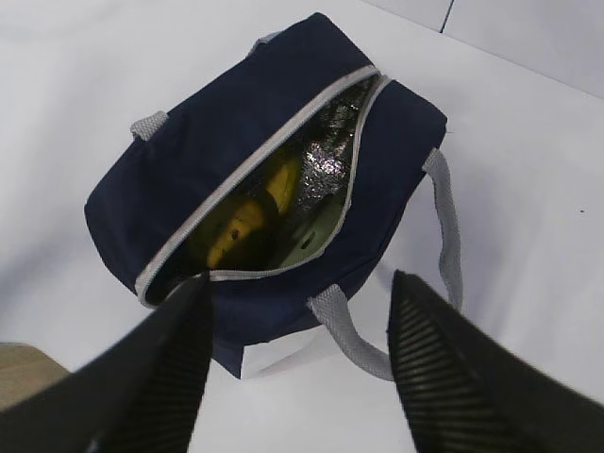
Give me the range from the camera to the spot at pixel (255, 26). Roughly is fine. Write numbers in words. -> sixty-two centimetres
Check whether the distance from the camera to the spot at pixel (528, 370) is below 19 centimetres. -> yep
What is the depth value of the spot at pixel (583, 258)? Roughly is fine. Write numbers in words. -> forty-nine centimetres
